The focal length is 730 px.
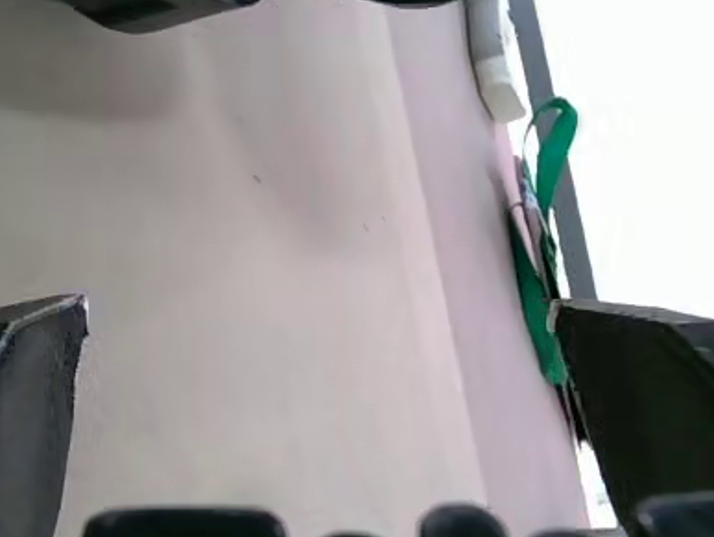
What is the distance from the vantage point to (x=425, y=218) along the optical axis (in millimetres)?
359

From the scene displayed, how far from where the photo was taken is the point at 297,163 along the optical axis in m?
0.223

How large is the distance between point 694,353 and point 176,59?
0.131 m

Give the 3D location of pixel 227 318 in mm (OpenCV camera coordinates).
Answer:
(-30, 11, 167)

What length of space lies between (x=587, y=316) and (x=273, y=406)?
0.096 metres

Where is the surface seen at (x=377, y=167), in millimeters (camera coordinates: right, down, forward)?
(8, -41, 301)

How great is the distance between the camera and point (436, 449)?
0.297m

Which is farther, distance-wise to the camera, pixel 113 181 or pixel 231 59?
pixel 231 59

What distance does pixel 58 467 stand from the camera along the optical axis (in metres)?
0.084

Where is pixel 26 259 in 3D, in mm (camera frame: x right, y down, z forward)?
(-52, -2, 110)

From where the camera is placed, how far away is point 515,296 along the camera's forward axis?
586mm

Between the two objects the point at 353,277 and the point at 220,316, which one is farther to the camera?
the point at 353,277

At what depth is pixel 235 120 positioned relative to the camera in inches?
7.51

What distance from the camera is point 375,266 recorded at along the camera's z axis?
271 mm

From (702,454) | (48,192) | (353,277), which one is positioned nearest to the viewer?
(702,454)

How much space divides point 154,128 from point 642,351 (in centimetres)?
10.8

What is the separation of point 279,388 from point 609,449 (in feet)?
0.331

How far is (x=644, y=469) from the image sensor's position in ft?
0.285

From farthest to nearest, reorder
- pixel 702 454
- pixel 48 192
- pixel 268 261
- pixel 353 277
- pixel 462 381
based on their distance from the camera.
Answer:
pixel 462 381 > pixel 353 277 > pixel 268 261 > pixel 48 192 > pixel 702 454

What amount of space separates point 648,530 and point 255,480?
0.117 metres

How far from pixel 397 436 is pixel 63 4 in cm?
17.9

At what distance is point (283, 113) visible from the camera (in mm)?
220

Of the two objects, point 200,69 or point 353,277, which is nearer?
point 200,69
